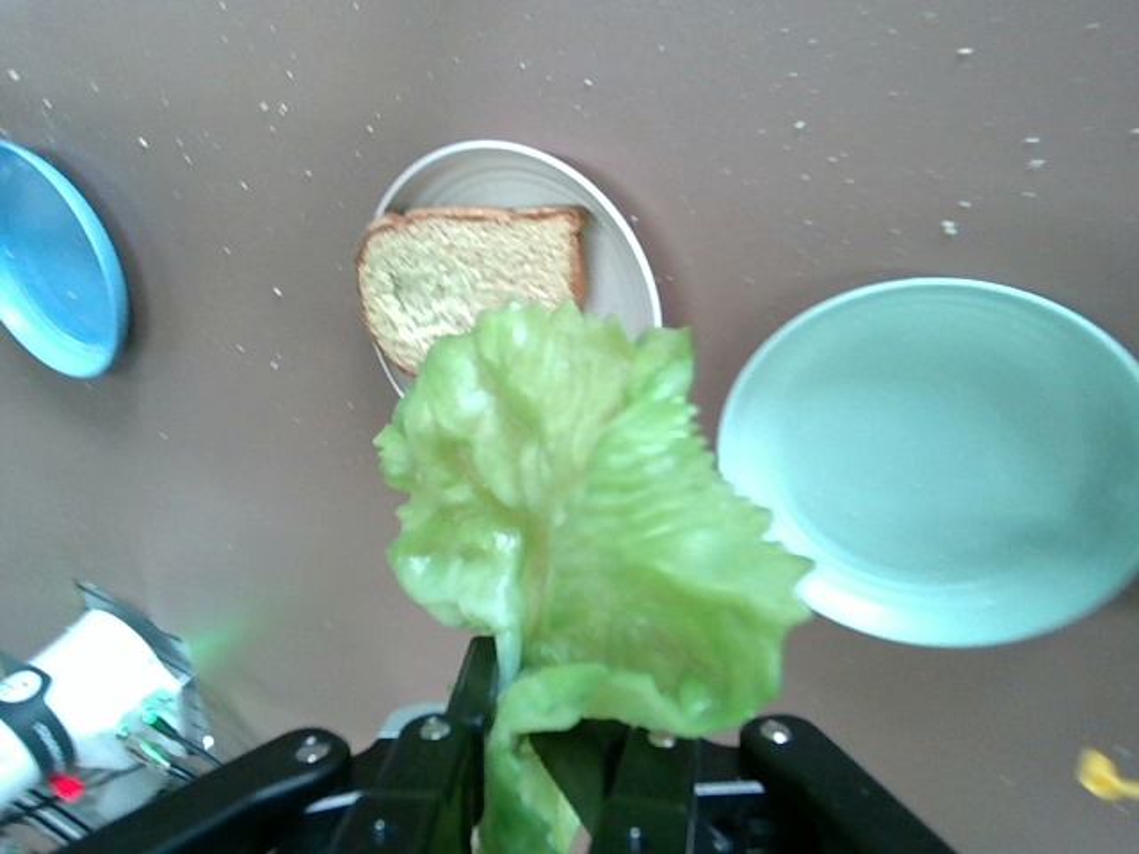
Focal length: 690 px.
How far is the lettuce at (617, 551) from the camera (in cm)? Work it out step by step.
Physical size: about 7.1 cm
Endpoints: (430, 611), (757, 507)
Size in the image = sqrt((757 - 430)^2 + (611 - 507)^2) = 343 px
Distance = focal length * physical size / size in the image = 690 * 7.1 / 343 = 14.3 cm
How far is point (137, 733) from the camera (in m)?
0.809
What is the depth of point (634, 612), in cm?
12.4
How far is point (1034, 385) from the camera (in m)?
0.314
